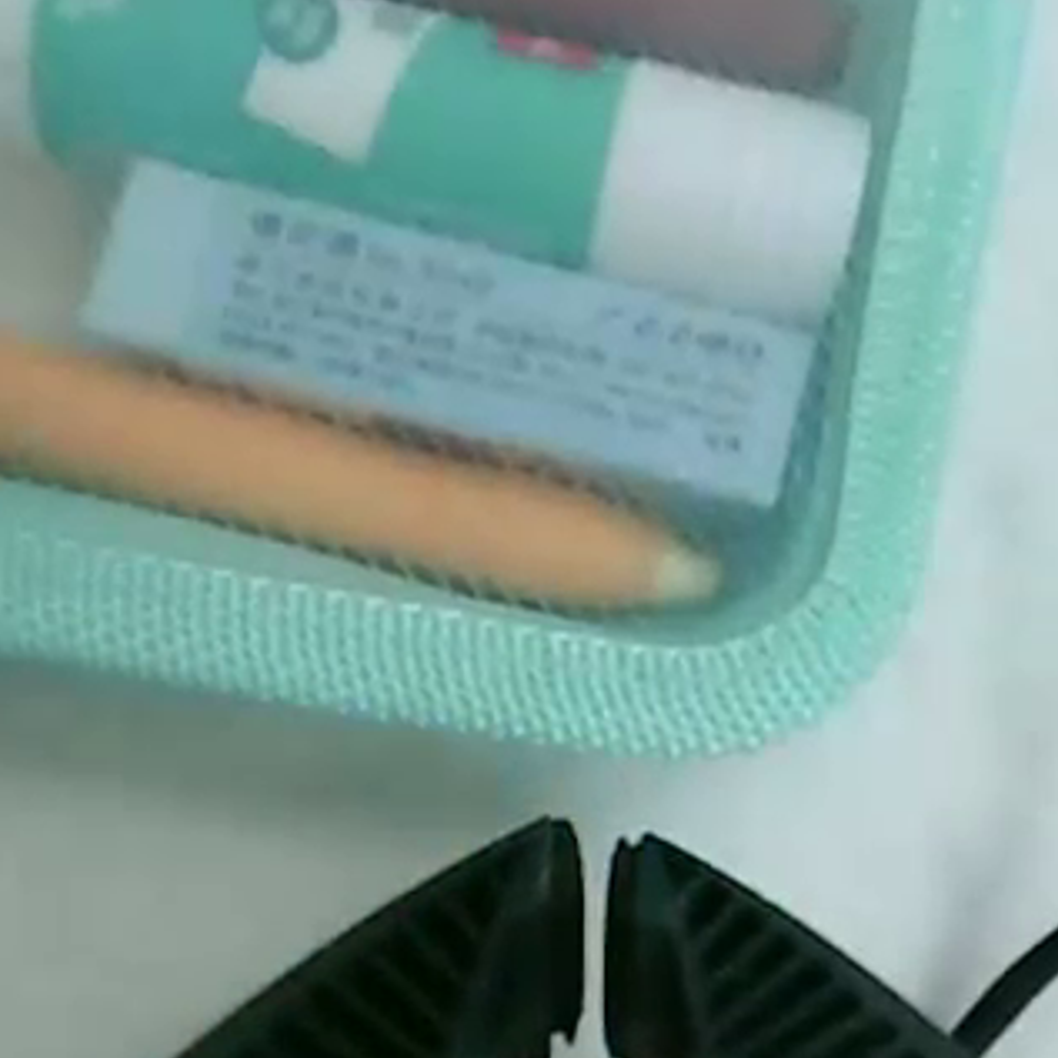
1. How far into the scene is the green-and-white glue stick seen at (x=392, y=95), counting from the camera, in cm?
The depth is 15.9 cm.
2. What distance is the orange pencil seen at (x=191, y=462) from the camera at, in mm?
Approximately 157 mm.
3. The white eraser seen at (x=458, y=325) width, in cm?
About 2.1 cm across.
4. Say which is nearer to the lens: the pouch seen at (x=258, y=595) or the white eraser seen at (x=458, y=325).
The pouch is the nearer one.
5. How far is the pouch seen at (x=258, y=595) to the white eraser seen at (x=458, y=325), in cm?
Roughly 4.1 cm in a straight line.
